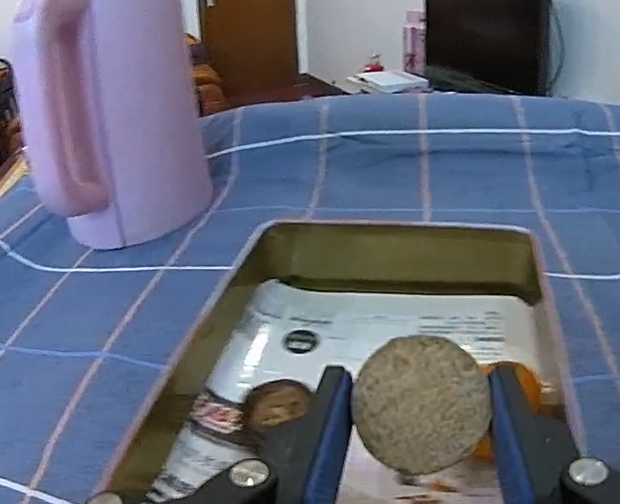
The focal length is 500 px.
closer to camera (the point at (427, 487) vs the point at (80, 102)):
point at (427, 487)
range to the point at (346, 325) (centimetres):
26.0
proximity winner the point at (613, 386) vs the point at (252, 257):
point at (613, 386)
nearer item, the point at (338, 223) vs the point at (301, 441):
point at (301, 441)
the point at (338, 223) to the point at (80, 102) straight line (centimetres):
20.8
